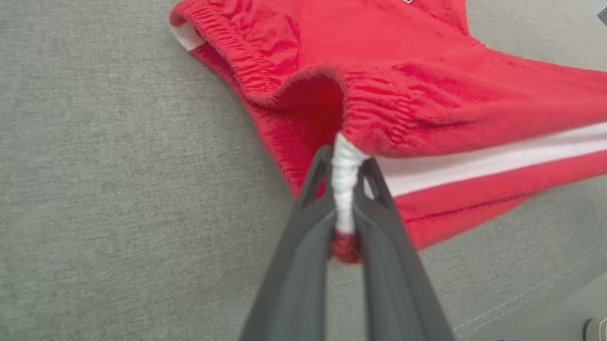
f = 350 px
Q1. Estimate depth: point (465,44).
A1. 26.1 cm

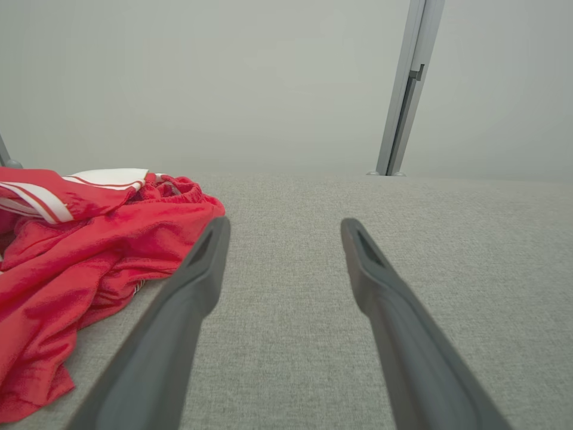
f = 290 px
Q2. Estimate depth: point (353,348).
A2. 20.3 cm

